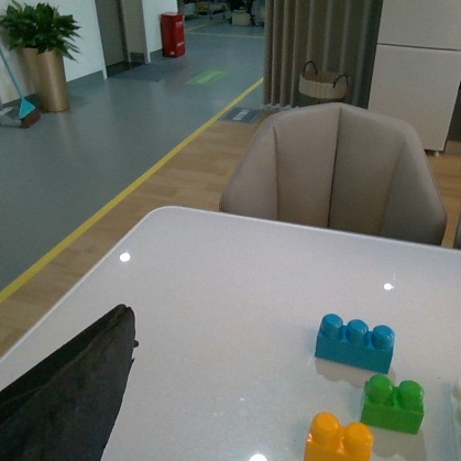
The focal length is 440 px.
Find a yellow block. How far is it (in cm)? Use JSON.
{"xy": [339, 447], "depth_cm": 42.1}
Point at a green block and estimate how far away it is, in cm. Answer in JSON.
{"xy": [394, 405], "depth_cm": 46.6}
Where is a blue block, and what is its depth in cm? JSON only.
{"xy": [354, 342], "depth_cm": 54.2}
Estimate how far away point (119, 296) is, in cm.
68.2
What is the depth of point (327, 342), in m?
0.554
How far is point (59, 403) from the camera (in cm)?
7.1
